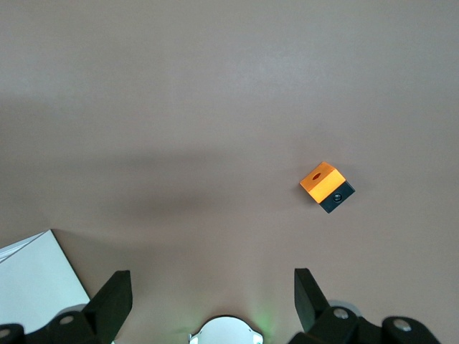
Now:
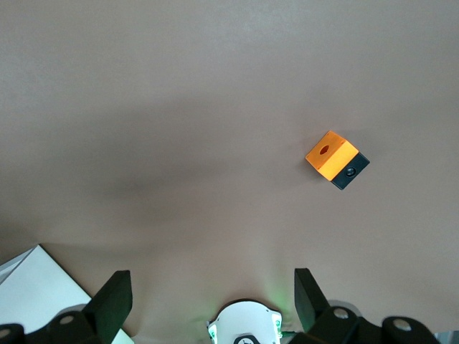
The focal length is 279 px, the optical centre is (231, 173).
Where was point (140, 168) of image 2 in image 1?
[154, 172]
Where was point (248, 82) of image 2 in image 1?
[257, 111]
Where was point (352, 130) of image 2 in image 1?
[343, 164]
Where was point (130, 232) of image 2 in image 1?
[134, 230]
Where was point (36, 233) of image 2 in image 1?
[50, 219]
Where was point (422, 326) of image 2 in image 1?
on the gripper
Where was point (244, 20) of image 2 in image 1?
[260, 62]
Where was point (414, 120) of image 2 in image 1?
[398, 162]
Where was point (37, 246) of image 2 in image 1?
[48, 231]
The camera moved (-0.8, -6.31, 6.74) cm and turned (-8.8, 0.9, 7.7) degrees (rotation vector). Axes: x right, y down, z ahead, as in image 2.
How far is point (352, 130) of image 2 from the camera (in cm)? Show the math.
Match in image 1: (343, 164)
Lens distortion: small
Corrected for the turn = (343, 164) rotated by (8.8, -0.9, -7.7) degrees = (335, 106)
Shift in y = 106 - 130 = -24 px
Pixels from centre = 106 - 173 = -67 px
Depth = (focal length * move down - pixels from centre * move ahead) / shift = (279 * (-6.31) - (-67) * 6.74) / (-24) = (-1760.49 - (-451.58)) / (-24) = -1308.91 / (-24) = 54.5 cm
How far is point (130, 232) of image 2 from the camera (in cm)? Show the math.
Match in image 1: (134, 230)
Lens distortion: small
Corrected for the turn = (134, 230) rotated by (8.8, -0.9, -7.7) degrees = (137, 199)
Shift in y = 199 - 232 = -33 px
Pixels from centre = 199 - 173 = 26 px
Depth = (focal length * move down - pixels from centre * move ahead) / shift = (279 * (-6.31) - 26 * 6.74) / (-33) = (-1760.49 - 175.24) / (-33) = -1935.73 / (-33) = 58.7 cm
